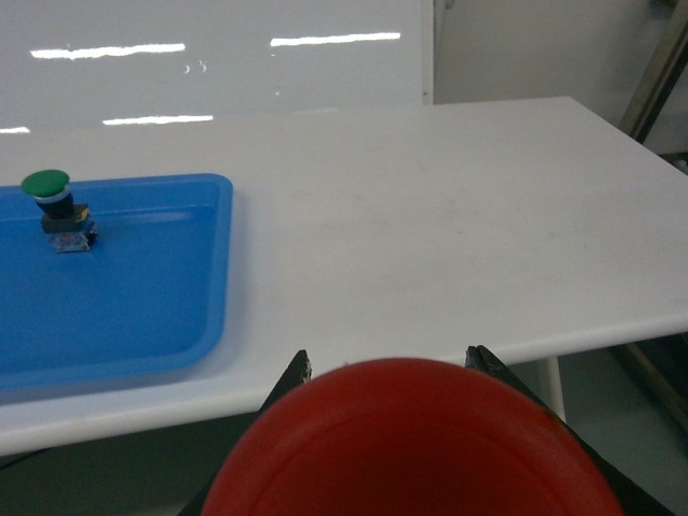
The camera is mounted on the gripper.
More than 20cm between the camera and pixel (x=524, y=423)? no
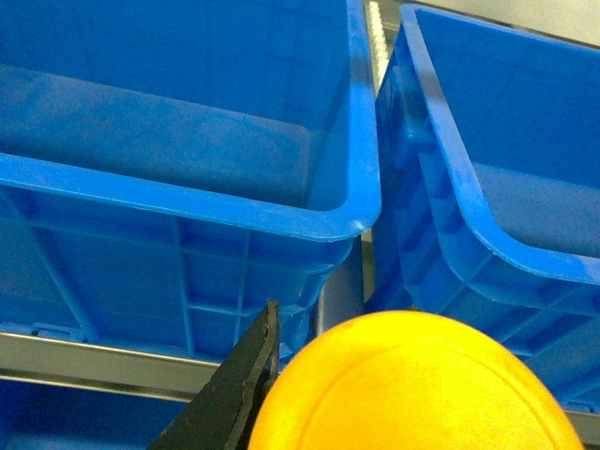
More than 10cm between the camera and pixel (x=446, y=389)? no
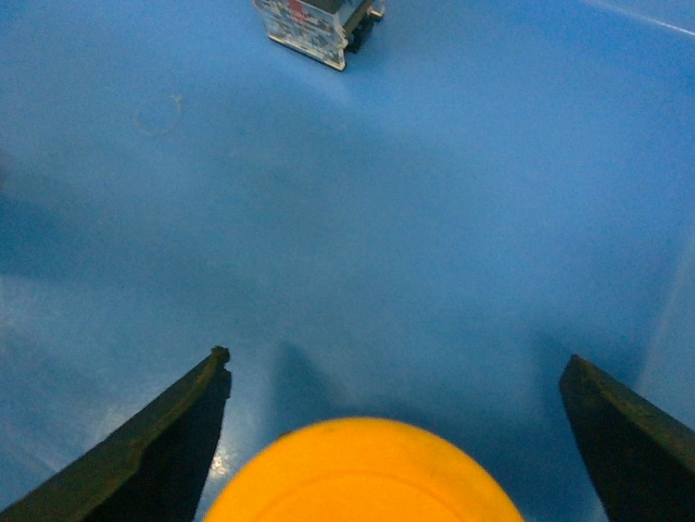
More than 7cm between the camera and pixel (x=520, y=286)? yes
